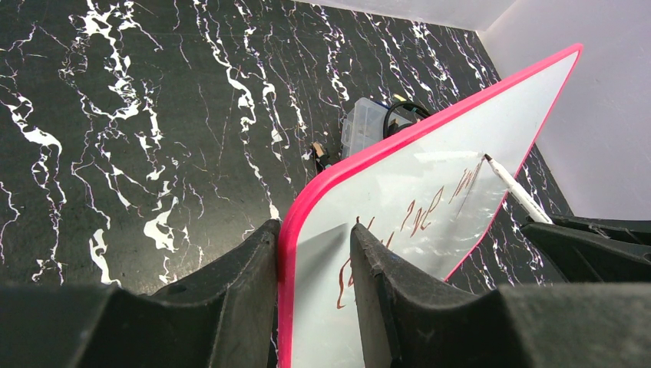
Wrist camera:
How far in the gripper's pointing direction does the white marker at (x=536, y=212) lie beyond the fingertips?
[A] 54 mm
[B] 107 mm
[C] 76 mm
C
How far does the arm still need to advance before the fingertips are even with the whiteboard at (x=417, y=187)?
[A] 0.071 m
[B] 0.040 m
B
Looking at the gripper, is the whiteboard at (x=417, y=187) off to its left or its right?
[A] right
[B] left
A
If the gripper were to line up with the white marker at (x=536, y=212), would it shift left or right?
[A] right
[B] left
A
